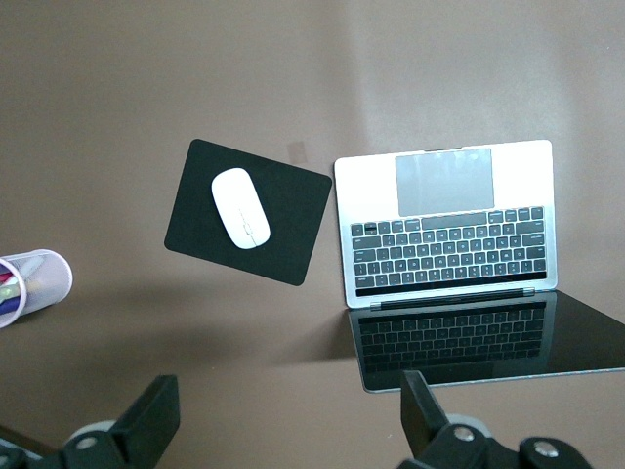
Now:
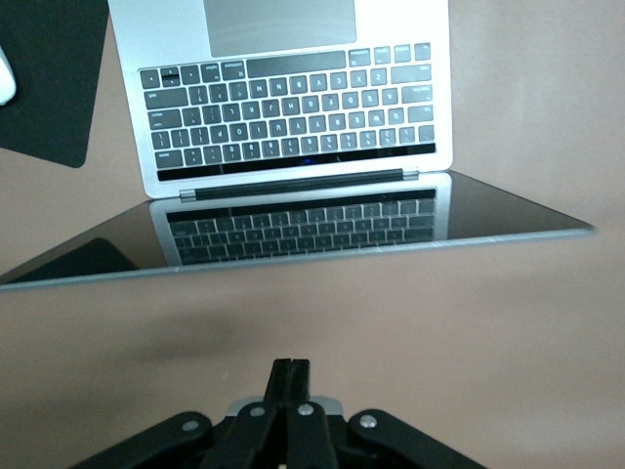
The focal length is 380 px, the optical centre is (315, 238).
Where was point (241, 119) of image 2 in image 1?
[416, 256]
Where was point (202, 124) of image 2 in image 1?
[389, 259]
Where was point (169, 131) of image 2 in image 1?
[366, 263]
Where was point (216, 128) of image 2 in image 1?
[398, 262]
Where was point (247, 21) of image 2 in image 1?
[423, 195]
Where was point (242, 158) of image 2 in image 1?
[415, 281]
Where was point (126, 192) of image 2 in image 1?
[329, 303]
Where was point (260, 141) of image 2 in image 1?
[427, 270]
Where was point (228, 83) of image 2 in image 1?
[408, 233]
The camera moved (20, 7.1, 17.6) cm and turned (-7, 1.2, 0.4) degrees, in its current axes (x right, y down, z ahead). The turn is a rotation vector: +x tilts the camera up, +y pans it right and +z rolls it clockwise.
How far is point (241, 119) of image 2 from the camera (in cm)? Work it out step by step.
In image 1: (416, 256)
Lens distortion: small
Corrected for the turn = (416, 256) rotated by (7, -1.2, -0.4) degrees = (408, 209)
Disparity in x = 408 - 241 = 167 px
Pixels from centre = 408 - 315 = 93 px
Depth = (focal length · move right - pixels from centre · move ahead) / disparity = (380 · 20 - 93 · 17.6) / 167 = (7600 - 1636.8) / 167 = 5963.2 / 167 = 35.7 cm
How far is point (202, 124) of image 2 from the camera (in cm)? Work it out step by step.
In image 1: (389, 259)
Lens distortion: small
Corrected for the turn = (389, 259) rotated by (7, -1.2, -0.4) degrees = (381, 212)
Disparity in x = 381 - 202 = 179 px
Pixels from centre = 381 - 315 = 66 px
Depth = (focal length · move right - pixels from centre · move ahead) / disparity = (380 · 20 - 66 · 17.6) / 179 = (7600 - 1161.6) / 179 = 6438.4 / 179 = 36.0 cm
